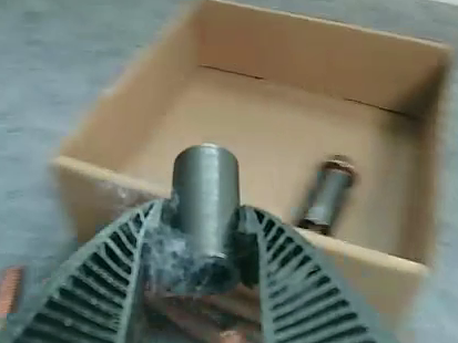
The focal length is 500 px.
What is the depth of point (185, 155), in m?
0.127
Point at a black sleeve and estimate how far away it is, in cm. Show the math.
Pixel: (205, 176)
Opposite edges: (205, 144), (205, 293)
Apparent size = 293 − 144 = 149 px
Real size ≈ 3.6 cm
Distance from the camera = focal length × real size ÷ apparent size = 500 × 3.6 ÷ 149 = 12.1 cm
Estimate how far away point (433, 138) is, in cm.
25.0
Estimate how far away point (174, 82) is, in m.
0.308
